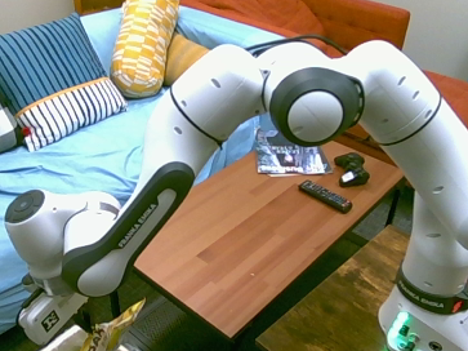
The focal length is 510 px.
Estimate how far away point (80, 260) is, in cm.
73.2
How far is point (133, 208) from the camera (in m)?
0.714
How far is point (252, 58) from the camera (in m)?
0.696
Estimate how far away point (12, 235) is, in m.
0.783
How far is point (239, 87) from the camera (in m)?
0.690
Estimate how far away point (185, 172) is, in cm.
71.1
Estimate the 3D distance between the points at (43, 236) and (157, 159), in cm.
22.6
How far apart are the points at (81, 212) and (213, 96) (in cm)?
28.4
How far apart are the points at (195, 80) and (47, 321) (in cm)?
48.8
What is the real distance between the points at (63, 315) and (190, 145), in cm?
41.2
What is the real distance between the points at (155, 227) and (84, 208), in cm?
13.9
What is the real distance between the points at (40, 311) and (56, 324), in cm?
5.3
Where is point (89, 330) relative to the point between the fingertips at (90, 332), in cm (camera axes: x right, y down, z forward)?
0.2, -0.9, -2.1
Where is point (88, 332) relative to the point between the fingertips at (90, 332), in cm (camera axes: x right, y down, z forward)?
0.0, -0.7, -2.3
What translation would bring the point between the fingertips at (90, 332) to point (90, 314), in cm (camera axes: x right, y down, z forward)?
0.7, -4.4, -3.3
